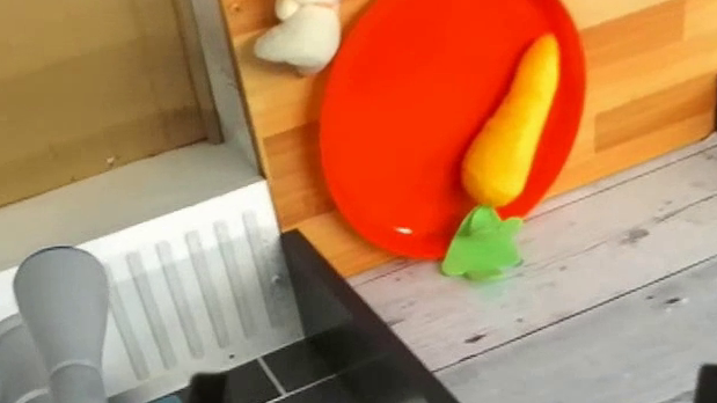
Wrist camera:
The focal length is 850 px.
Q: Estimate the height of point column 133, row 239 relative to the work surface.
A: It's 0.0 inches up.
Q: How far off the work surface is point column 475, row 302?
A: It's 2.7 inches up.
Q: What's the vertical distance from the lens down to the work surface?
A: It's 18.5 inches up.
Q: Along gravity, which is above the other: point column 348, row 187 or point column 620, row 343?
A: Point column 620, row 343 is higher.
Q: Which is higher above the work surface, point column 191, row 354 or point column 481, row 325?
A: Point column 481, row 325 is higher.
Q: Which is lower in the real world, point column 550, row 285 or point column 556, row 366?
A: It's point column 550, row 285.
